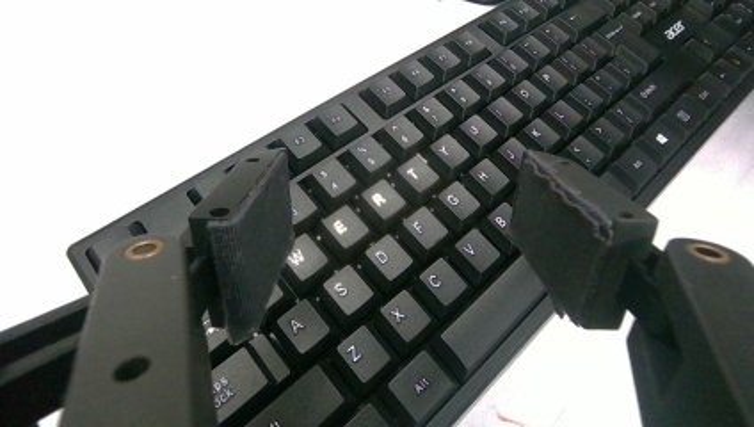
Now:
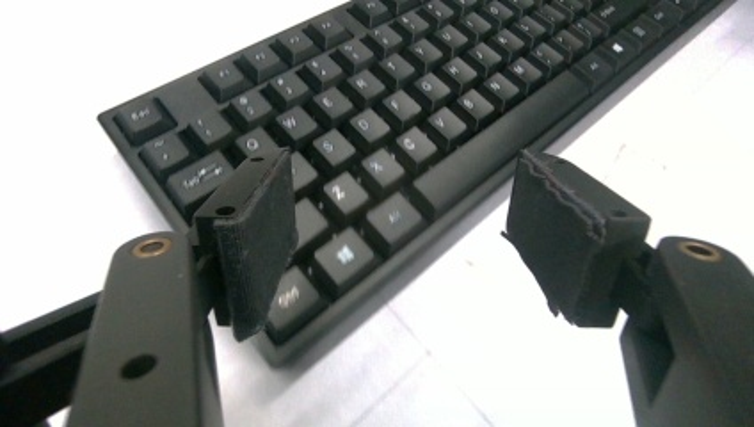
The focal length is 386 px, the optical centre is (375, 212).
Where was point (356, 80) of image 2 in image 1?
[372, 195]
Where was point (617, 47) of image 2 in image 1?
[661, 137]
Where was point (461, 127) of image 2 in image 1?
[494, 255]
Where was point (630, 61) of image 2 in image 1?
[675, 153]
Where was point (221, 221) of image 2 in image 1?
on the gripper
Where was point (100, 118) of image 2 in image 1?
[71, 252]
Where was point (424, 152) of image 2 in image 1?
[452, 291]
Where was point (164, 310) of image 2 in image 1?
on the gripper
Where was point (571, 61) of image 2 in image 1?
[612, 157]
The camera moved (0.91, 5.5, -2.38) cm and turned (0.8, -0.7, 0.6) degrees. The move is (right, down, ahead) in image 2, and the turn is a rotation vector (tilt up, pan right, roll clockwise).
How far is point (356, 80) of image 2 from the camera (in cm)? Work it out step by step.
In image 1: (372, 195)
Lens distortion: small
Corrected for the turn = (372, 195) rotated by (-0.8, 0.7, -0.6) degrees = (377, 200)
Disparity in y = 200 - 80 = 120 px
Pixels from centre = 200 - 212 = -12 px
Depth = (focal length * move down - pixels from centre * move ahead) / disparity = (386 * 5.5 - (-12) * (-2.38)) / 120 = (2123 - 28.56) / 120 = 2094.44 / 120 = 17.5 cm
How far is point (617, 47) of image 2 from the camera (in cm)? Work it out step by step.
In image 1: (661, 137)
Lens distortion: small
Corrected for the turn = (661, 137) rotated by (-0.8, 0.7, -0.6) degrees = (667, 139)
Disparity in y = 139 - 47 = 92 px
Pixels from centre = 139 - 212 = -73 px
Depth = (focal length * move down - pixels from centre * move ahead) / disparity = (386 * 5.5 - (-73) * (-2.38)) / 92 = (2123 - 173.74) / 92 = 1949.26 / 92 = 21.2 cm
